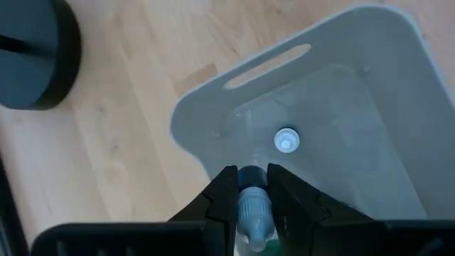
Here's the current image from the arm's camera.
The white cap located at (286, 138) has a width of 17 millimeters.
